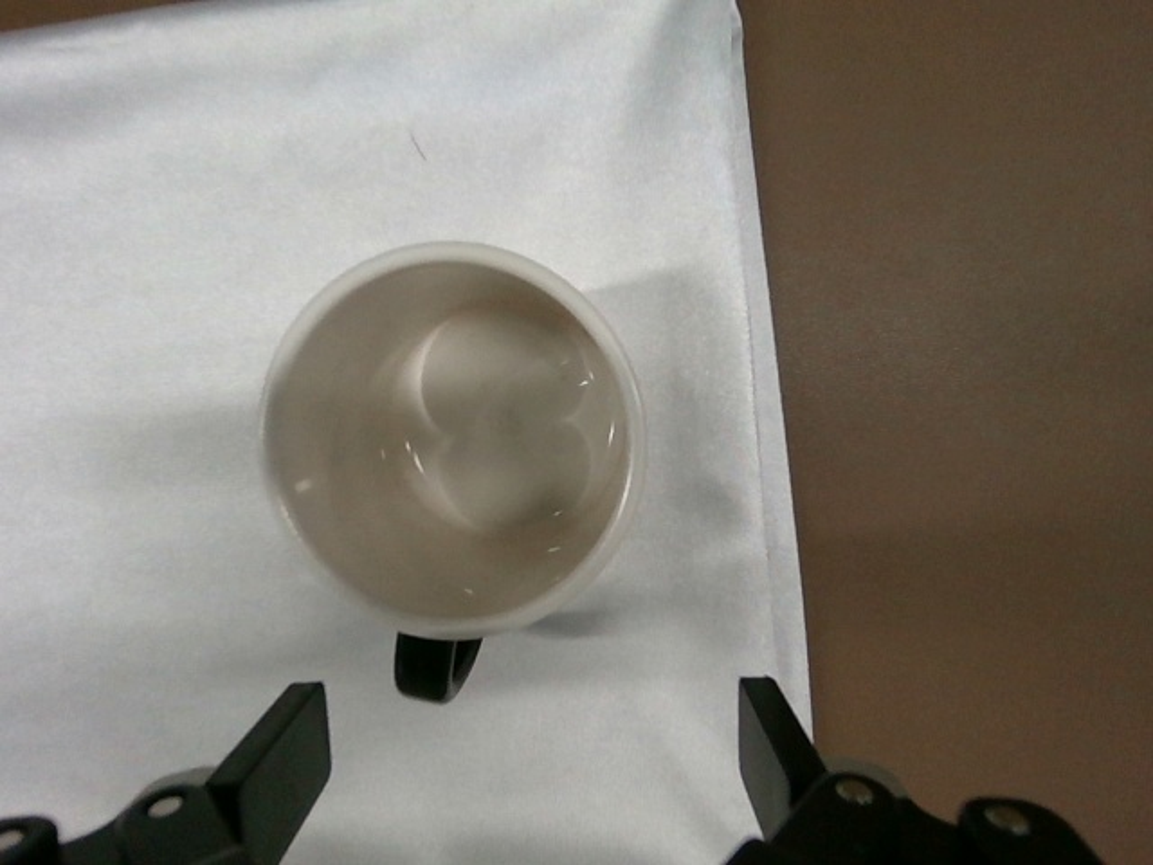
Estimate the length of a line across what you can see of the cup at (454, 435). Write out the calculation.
Real size: about 11.9 cm
Edge pixels: (346, 274), (567, 601)
Apparent size = sqrt((567 - 346)^2 + (601 - 274)^2) = 395 px
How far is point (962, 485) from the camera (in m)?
0.245
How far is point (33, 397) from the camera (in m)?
0.263
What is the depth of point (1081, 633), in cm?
24.6
